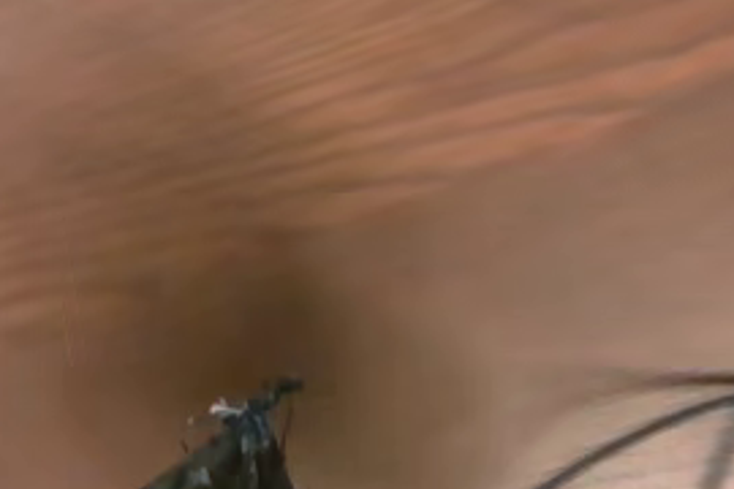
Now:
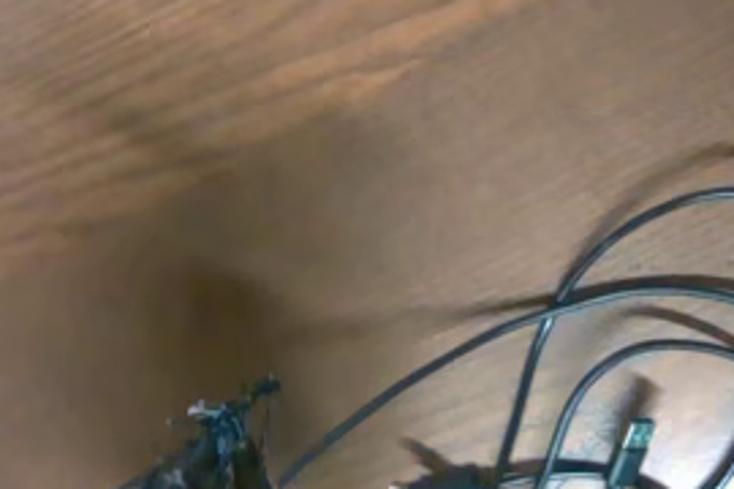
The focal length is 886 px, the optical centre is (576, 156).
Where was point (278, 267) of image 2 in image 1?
[471, 303]
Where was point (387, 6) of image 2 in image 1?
[614, 49]
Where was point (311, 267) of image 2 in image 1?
[505, 309]
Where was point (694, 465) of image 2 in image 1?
out of view
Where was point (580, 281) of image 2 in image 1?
out of view
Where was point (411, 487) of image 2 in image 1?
out of view
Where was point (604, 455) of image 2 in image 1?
out of view
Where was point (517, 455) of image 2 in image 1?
out of view
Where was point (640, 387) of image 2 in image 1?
out of view
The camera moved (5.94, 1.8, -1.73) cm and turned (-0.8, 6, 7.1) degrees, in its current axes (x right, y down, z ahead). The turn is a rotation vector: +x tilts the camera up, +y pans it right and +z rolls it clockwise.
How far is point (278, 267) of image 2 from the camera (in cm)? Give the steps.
Match in image 1: (471, 303)
Lens distortion: small
Corrected for the turn = (471, 303) rotated by (0.8, -6, -7.1) degrees = (395, 311)
Disparity in x = 395 − 278 = 117 px
Pixels from centre = 395 − 576 = -181 px
Depth = (focal length × move right − pixels from centre × move ahead) / disparity = (886 × 5.94 − (-181) × (-1.73)) / 117 = (5262.84 − 313.13) / 117 = 4949.71 / 117 = 42.3 cm
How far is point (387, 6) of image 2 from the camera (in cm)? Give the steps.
Match in image 1: (614, 49)
Lens distortion: small
Corrected for the turn = (614, 49) rotated by (0.8, -6, -7.1) degrees = (507, 38)
Disparity in x = 507 − 387 = 120 px
Pixels from centre = 507 − 576 = -69 px
Depth = (focal length × move right − pixels from centre × move ahead) / disparity = (886 × 5.94 − (-69) × (-1.73)) / 120 = (5262.84 − 119.37) / 120 = 5143.47 / 120 = 42.9 cm
